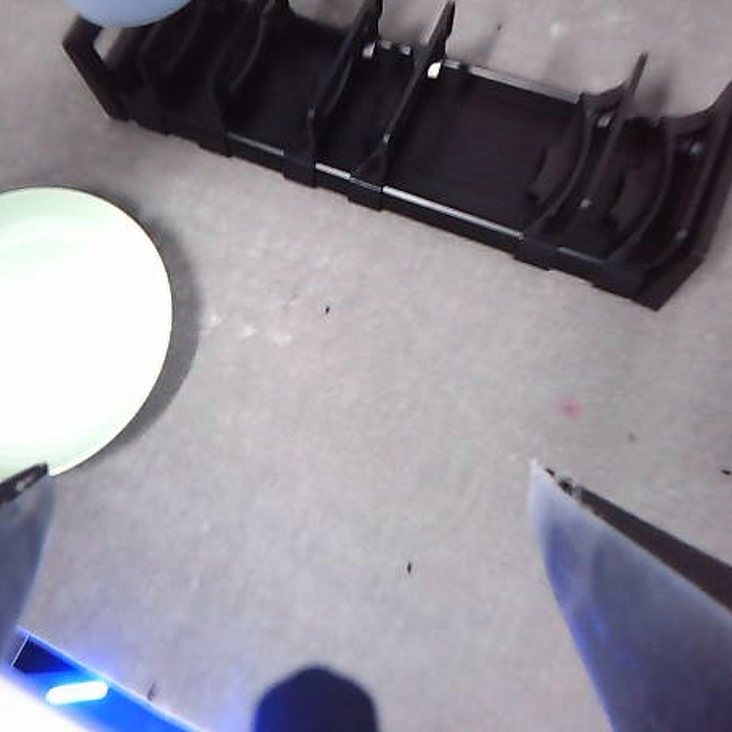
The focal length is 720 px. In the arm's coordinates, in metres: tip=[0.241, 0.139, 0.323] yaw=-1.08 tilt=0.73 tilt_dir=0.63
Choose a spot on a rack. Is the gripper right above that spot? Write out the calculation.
Rack: at (422, 116)
Spot straight below the gripper: (364, 571)
Offset right in the image ~ 0.046 m
Offset up in the image ~ 0.296 m
Image right, in the arm's axes = (cos(yaw), sin(yaw)) = (cos(-1.08), sin(-1.08)) = (0.471, -0.882)
Image up, in the arm's axes = (-sin(yaw), cos(yaw)) = (0.882, 0.471)
Move = offset right * image right + offset up * image up = 0.046 * (0.471, -0.882) + 0.296 * (0.882, 0.471) = (0.283, 0.099) m
New position = tip + move = (0.241, 0.139) + (0.283, 0.099) = (0.524, 0.238) m
Distance to move = sqrt(0.283**2 + 0.099**2) = 0.300 m
Lined up (within 0.02 m)? 0.300 >= 0.02, so no
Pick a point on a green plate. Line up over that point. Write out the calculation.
Green plate: at (23, 332)
Spot straight below the gripper: (364, 571)
Offset right in the image ~ -0.227 m
Offset up in the image ~ 0.154 m
Image right, in the arm's axes = (cos(yaw), sin(yaw)) = (cos(-1.08), sin(-1.08)) = (0.471, -0.882)
Image up, in the arm's axes = (-sin(yaw), cos(yaw)) = (0.882, 0.471)
Move = offset right * image right + offset up * image up = -0.227 * (0.471, -0.882) + 0.154 * (0.882, 0.471) = (0.029, 0.273) m
New position = tip + move = (0.241, 0.139) + (0.029, 0.273) = (0.270, 0.412) m
Distance to move = sqrt(0.029**2 + 0.273**2) = 0.275 m
Lined up already (within 0.02 m)? 0.275 >= 0.02, so no
